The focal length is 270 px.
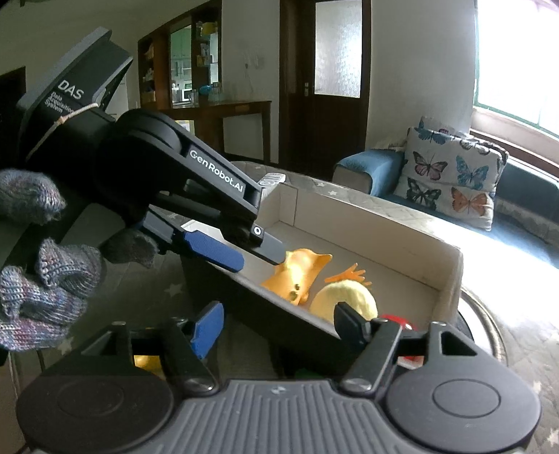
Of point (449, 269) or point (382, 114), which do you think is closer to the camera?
point (449, 269)

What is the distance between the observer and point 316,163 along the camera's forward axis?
8.452 feet

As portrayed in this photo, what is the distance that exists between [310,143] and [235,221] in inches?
100.61

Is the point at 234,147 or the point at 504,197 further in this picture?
the point at 234,147

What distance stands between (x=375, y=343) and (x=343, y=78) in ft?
8.622

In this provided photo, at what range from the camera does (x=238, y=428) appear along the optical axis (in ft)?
0.134

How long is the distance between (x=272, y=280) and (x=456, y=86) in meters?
1.947

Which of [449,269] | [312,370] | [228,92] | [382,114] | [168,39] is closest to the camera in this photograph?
[312,370]

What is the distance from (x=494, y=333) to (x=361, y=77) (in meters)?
2.086

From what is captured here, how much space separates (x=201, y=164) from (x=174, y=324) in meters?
0.068

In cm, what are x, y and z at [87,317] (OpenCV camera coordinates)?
(-23.6, 10.7, 25.8)

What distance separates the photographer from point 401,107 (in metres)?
1.683

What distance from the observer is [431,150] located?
136.8 cm

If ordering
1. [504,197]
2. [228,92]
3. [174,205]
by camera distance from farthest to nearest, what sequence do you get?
[228,92], [504,197], [174,205]

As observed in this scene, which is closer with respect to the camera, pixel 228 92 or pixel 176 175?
pixel 176 175

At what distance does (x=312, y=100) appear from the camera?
7.856 feet

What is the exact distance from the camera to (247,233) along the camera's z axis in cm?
16.3

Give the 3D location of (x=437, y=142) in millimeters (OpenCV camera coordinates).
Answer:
(919, -509, 1343)

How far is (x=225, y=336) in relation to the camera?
0.836ft

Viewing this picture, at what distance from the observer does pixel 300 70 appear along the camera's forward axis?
234.0 centimetres

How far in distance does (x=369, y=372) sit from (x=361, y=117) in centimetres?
218.2

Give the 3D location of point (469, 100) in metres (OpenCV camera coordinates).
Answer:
(1.287, -0.890, 1.356)

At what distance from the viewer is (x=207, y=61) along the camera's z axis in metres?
2.962
